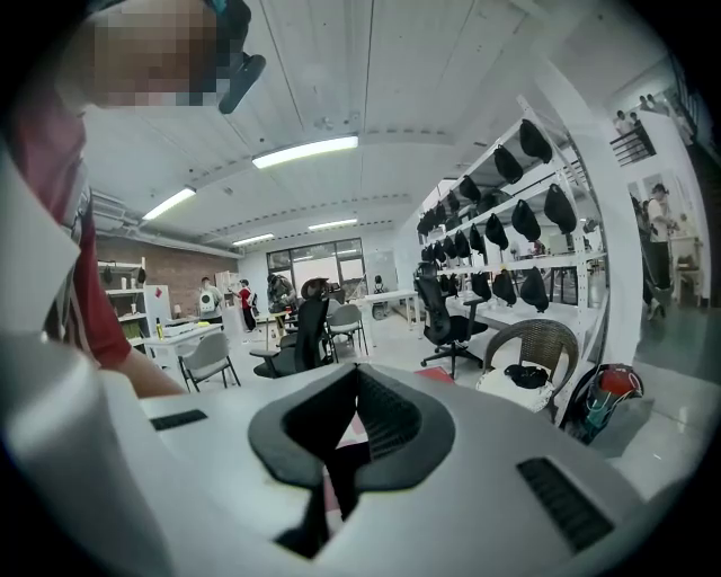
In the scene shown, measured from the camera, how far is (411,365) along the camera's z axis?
1.780m

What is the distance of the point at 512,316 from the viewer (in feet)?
3.333

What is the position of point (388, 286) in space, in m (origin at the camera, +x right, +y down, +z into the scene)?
(0.721, 0.134, 4.469)

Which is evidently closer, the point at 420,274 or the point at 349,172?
the point at 420,274

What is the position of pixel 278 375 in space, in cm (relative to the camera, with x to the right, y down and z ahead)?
(-62.1, 71.2, 111.7)

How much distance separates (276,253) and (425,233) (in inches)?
144.88

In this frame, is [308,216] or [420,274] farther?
[308,216]

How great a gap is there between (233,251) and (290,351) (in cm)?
403.9

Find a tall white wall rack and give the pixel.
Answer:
[518,191]

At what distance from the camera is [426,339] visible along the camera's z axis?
2.424 m

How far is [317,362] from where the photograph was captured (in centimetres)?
126.0

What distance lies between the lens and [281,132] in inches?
57.49

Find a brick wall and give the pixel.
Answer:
[176,271]

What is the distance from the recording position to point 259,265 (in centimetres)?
418.7

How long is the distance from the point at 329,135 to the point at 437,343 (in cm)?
263.6

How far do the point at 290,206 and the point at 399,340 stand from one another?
3.419 m

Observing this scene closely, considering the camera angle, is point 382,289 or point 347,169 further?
point 382,289

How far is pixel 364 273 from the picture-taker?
173.32 inches

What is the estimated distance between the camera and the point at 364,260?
439.1 centimetres
